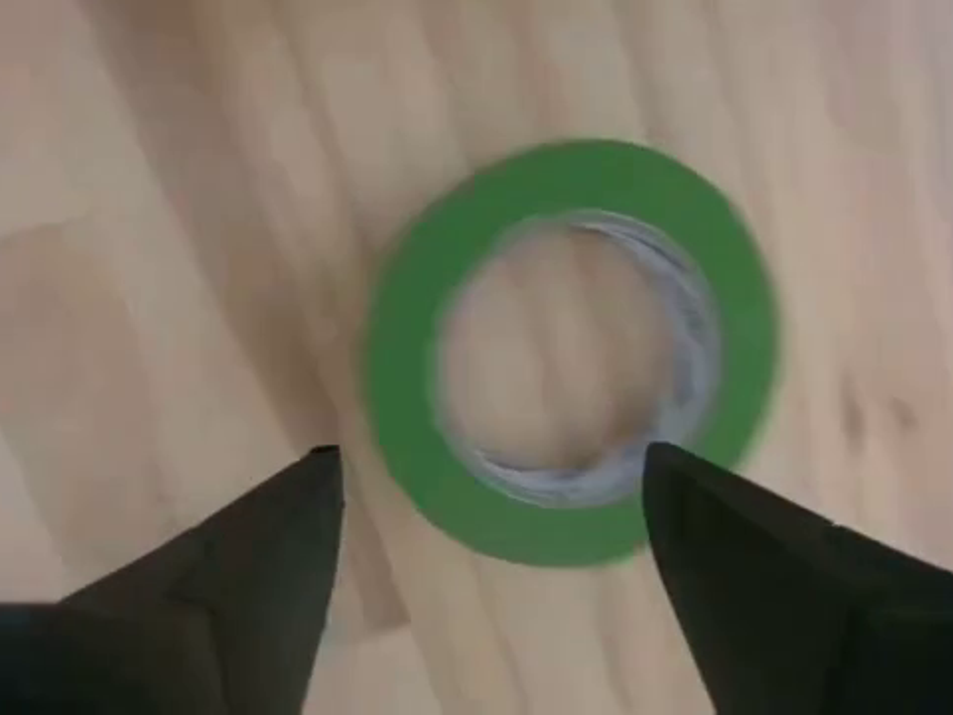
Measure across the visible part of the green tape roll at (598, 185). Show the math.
True size: about 11.5 cm
Edges: (406, 488), (729, 206)
Size in the image = sqrt((729 - 406)^2 + (488 - 206)^2) = 429 px
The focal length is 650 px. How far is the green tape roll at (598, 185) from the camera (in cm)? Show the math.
Distance from the camera = focal length * true size / size in the image = 650 * 11.5 / 429 = 17.4 cm
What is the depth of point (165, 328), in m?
0.180
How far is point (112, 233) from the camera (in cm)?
17.4
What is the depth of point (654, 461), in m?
0.103
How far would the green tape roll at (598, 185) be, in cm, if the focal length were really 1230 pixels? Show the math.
Distance from the camera = focal length * true size / size in the image = 1230 * 11.5 / 429 = 33.0 cm
